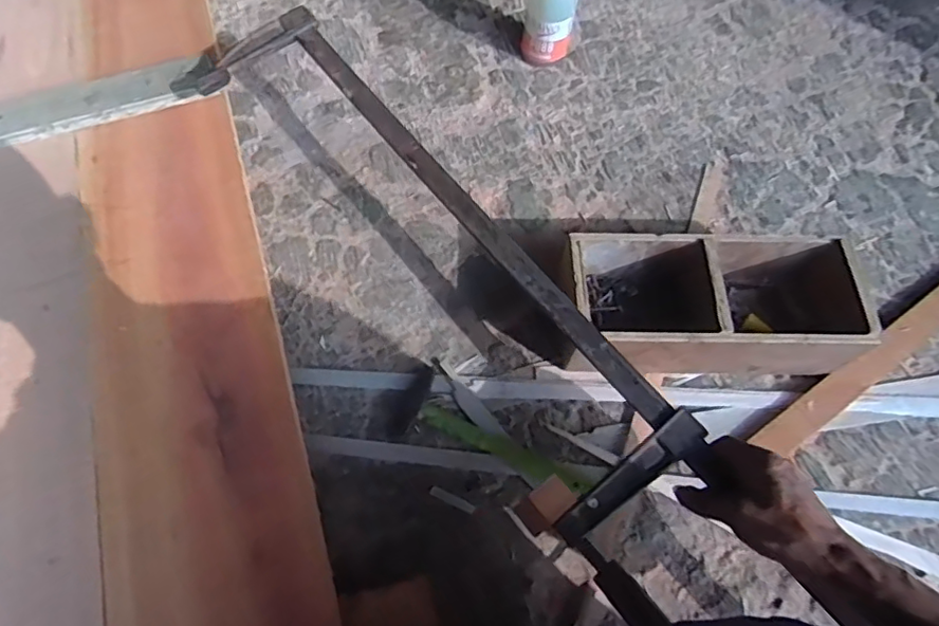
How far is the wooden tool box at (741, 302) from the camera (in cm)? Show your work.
Endpoints: (579, 310), (877, 315)
Actual span ≈ 33.2 cm
Apparent span = √((877 − 579)² + (315 − 310)²) = 298 px
Focal length ≈ 610 px
Depth = focal length × actual span ÷ apparent span = 610 × 33.2 ÷ 298 = 68.0 cm
